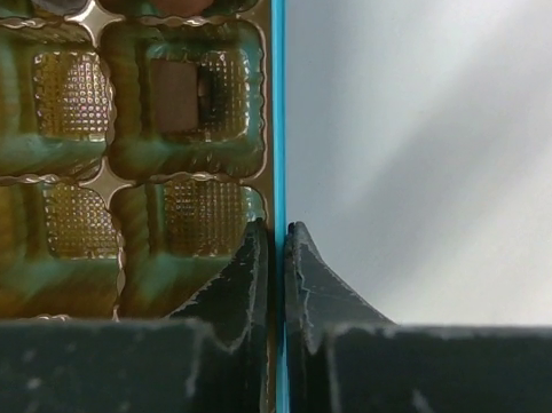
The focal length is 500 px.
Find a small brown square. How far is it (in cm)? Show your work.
Position in the image: (173, 73)
Edges: (174, 62), (174, 132)
Apparent size = 132 - 62 = 70 px
Physical size ≈ 2.4 cm
Distance = focal length × physical size / apparent size = 500 × 2.4 / 70 = 17.1 cm
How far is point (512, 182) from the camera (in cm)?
19.4
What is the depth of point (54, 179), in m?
0.17
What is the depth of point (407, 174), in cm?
19.1
